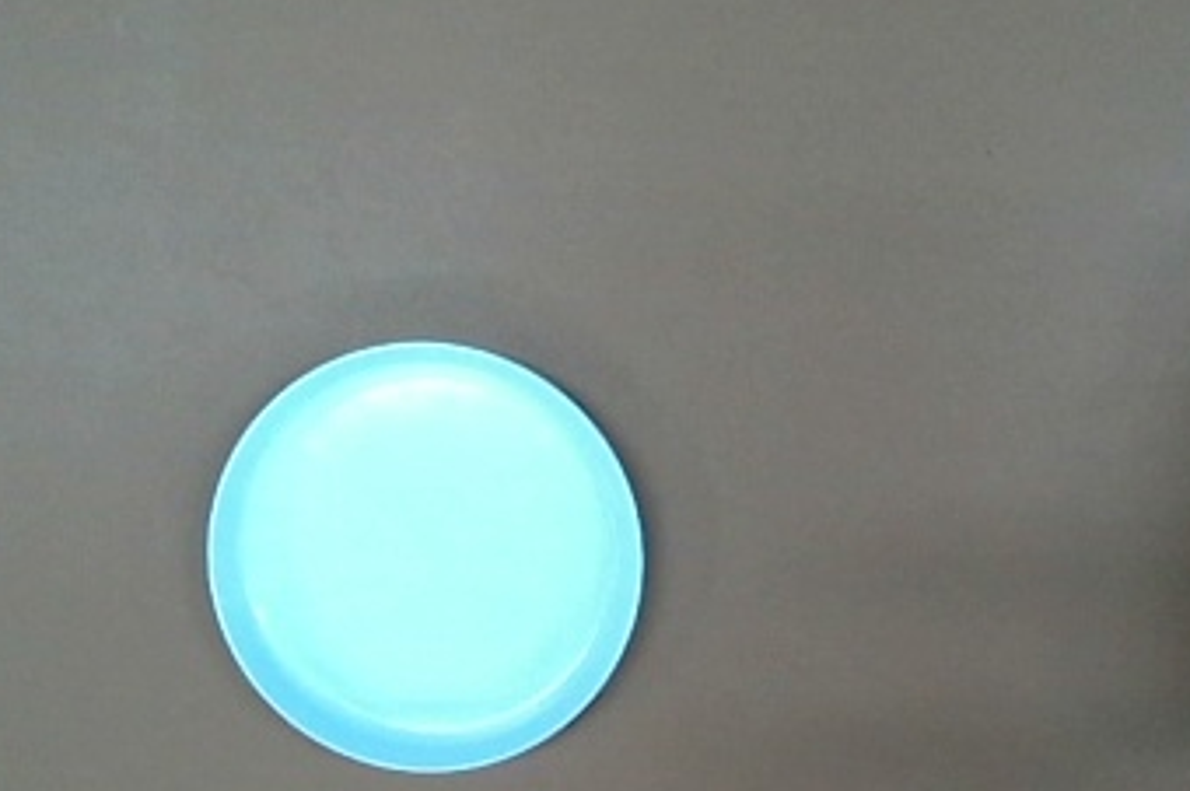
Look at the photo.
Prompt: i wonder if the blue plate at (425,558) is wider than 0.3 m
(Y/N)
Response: N.

